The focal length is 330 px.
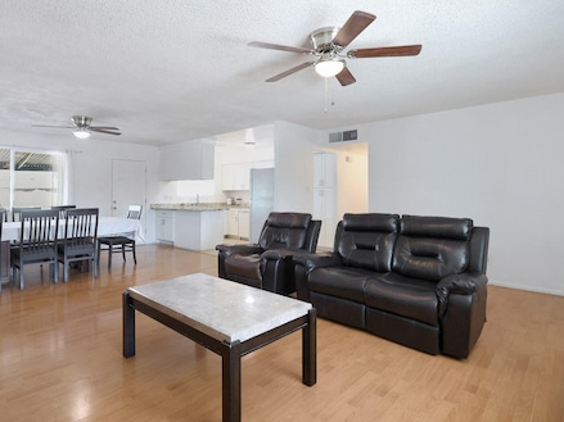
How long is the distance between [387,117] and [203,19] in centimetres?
370

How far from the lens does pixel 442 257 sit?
9.55ft

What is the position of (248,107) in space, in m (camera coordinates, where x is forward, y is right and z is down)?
(4.47, -0.48, -1.48)

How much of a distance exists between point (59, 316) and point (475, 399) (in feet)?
11.2

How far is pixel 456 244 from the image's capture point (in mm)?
2910

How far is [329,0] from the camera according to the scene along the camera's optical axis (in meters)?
1.97

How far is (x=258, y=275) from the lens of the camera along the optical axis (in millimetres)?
3506

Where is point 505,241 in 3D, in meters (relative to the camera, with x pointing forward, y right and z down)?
(4.47, 2.94, 0.38)

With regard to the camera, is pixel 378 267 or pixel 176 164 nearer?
pixel 378 267

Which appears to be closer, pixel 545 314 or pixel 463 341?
pixel 463 341

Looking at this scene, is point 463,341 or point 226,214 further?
point 226,214

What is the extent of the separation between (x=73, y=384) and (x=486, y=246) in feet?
10.5

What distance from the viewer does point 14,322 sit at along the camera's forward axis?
2914 millimetres

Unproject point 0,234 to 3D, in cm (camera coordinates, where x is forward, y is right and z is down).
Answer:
(376, -334, 26)

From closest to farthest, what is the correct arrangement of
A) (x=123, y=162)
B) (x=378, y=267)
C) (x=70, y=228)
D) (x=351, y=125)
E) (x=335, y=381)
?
1. (x=335, y=381)
2. (x=378, y=267)
3. (x=70, y=228)
4. (x=351, y=125)
5. (x=123, y=162)

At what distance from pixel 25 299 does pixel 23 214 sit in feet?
3.26

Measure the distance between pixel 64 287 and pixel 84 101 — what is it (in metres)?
2.36

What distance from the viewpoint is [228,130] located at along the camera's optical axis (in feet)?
19.7

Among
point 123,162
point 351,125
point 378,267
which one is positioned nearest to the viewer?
point 378,267

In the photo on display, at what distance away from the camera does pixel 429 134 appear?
4.96 metres

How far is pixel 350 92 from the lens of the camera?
3.89 meters

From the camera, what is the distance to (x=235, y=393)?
5.40 feet

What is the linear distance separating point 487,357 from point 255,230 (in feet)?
14.0
